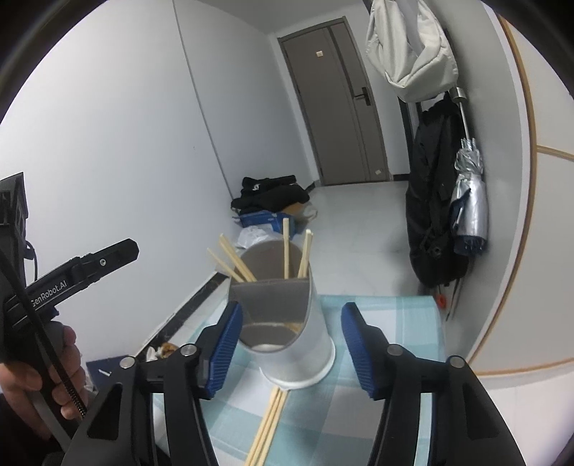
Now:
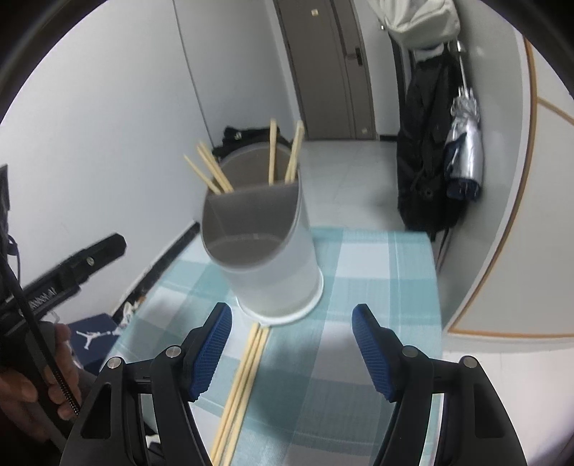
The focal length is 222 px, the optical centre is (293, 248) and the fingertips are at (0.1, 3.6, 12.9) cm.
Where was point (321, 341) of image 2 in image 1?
[331, 401]
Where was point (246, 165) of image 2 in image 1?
[264, 256]
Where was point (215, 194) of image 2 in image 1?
[238, 282]
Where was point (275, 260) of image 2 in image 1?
[292, 345]
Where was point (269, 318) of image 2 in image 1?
[287, 383]
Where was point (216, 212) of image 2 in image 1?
[239, 299]
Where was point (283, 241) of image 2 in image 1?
[298, 331]
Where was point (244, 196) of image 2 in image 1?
[263, 288]
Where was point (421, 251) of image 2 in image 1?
[427, 315]
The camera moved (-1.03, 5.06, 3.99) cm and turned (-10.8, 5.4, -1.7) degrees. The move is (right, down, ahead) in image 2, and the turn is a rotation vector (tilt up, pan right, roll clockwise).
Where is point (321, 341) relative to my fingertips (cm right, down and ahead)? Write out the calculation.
Match in image 1: (331, 401)
Lens distortion: too large to triangulate
Depth ≈ 23.1 cm
Right of the camera ≈ 3.1 cm
Down from the camera ≈ 10.3 cm
From the fingertips = (right, down, depth) - fingertips = (3.1, 10.3, 23.1) - (0.1, 3.6, 12.9) = (3.0, 6.7, 10.2) cm
Between the fingers? no
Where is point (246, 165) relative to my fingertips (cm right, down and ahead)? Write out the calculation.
Match in image 1: (264, 256)
Lens distortion: too large to triangulate
Depth ≈ 23.9 cm
Right of the camera ≈ -5.3 cm
Down from the camera ≈ -9.6 cm
From the fingertips = (right, down, depth) - fingertips = (-5.3, -9.6, 23.9) - (0.1, 3.6, 12.9) = (-5.4, -13.2, 11.0) cm
Between the fingers? no
